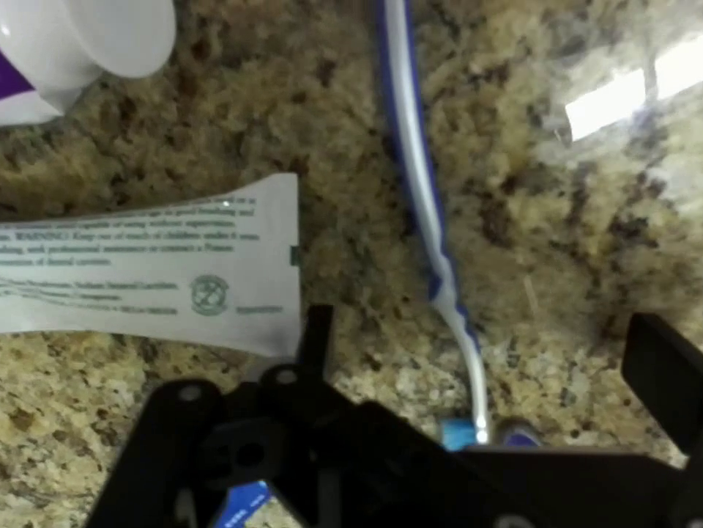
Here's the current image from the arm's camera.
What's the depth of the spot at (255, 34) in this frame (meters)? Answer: Looks like 0.145 metres.
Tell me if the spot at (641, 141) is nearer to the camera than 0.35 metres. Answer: Yep.
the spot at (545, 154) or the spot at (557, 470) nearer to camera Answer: The spot at (557, 470) is closer to the camera.
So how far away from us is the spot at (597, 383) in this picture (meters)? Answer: About 0.173 metres.
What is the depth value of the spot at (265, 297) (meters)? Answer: Depth: 0.152 metres.
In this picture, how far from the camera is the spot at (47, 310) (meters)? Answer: 0.159 metres or so.
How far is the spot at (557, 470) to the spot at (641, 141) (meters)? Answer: Approximately 0.094 metres.
